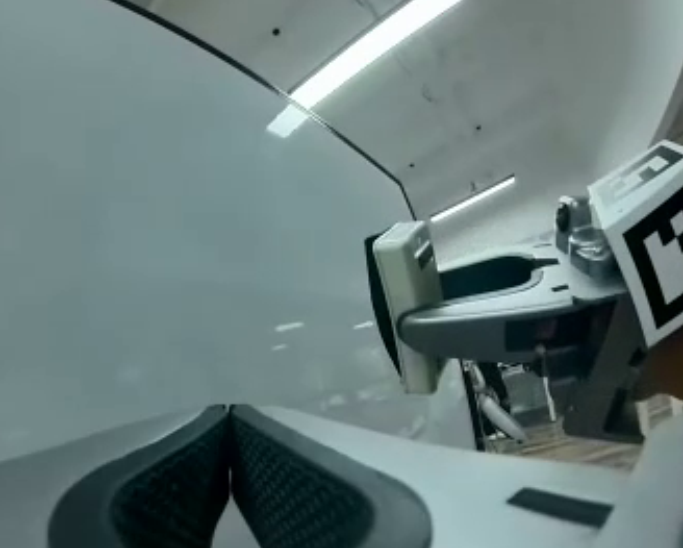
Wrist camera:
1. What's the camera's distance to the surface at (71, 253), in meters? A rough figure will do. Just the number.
0.16
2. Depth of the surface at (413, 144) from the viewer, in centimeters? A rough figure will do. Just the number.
417
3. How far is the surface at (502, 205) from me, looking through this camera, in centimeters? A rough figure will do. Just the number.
496
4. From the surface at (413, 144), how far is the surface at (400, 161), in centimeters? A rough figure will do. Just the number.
33
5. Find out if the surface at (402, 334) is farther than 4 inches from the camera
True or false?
True
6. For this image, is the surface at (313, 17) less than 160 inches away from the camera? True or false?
True
